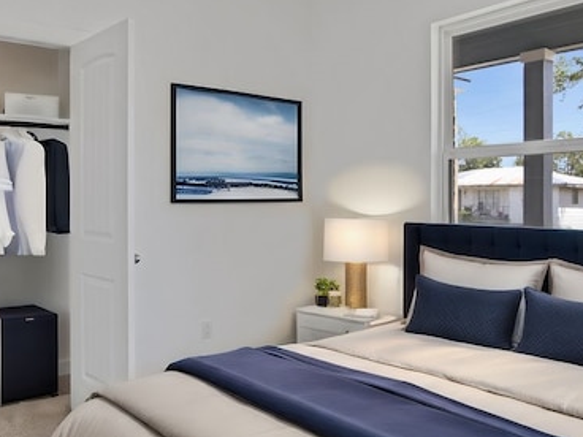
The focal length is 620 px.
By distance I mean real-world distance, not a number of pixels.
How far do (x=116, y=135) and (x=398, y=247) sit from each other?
1.89m

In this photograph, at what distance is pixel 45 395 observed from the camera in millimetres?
3691

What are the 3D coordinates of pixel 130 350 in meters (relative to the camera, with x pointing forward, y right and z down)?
(2.98, -0.79, 0.65)

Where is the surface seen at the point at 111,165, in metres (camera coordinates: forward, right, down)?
(3.07, -0.92, -0.27)

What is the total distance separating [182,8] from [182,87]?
49 centimetres

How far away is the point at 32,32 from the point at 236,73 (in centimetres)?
137

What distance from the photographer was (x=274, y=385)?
2.13 metres

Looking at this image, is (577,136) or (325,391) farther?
(577,136)

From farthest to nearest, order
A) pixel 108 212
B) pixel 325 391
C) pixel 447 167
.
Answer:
1. pixel 447 167
2. pixel 108 212
3. pixel 325 391

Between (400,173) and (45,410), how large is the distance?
255 cm

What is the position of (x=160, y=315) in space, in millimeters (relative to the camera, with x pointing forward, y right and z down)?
(3697, -795, 592)

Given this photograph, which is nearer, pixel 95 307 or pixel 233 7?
pixel 95 307

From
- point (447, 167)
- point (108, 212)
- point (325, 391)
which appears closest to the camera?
point (325, 391)

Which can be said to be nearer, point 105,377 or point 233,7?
point 105,377

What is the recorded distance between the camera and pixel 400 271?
13.0ft

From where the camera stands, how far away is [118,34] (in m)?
3.01

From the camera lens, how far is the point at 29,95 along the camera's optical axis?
3.80 m

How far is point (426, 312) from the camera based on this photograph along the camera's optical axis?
3087 millimetres

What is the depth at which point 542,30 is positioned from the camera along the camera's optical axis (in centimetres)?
347

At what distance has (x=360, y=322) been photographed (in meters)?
3.71

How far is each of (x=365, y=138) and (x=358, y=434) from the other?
8.90ft

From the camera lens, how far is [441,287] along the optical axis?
3122 millimetres

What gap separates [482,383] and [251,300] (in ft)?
6.89
